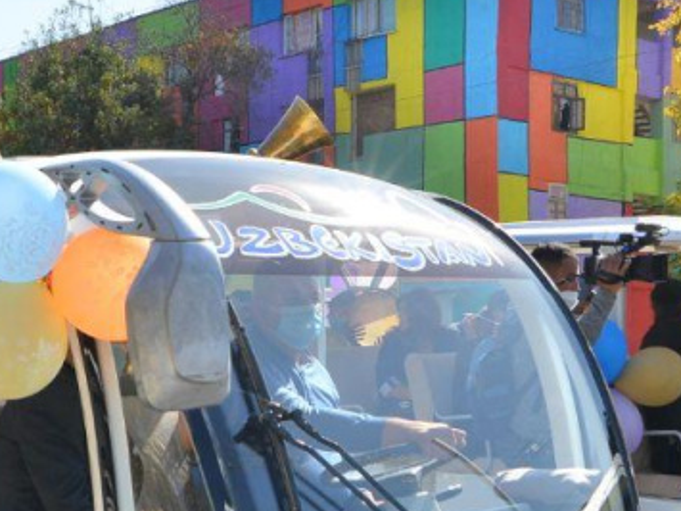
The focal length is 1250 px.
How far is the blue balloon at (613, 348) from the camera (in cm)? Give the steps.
Opposite edges: (603, 327), (621, 373)
Real size: about 27.7 cm
Size in pixels = sqrt((621 - 603)^2 + (373 - 327)^2) = 49 px
Distance from the camera = focal length * real size / size in pixels = 1250 * 27.7 / 49 = 706.6 cm
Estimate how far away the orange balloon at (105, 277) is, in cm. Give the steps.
Opposite edges: (109, 229), (83, 334)
Real size: about 24.5 cm
Size in pixels = sqrt((109 - 83)^2 + (334 - 229)^2) = 108 px
Distance from the camera = focal length * real size / size in pixels = 1250 * 24.5 / 108 = 283.6 cm
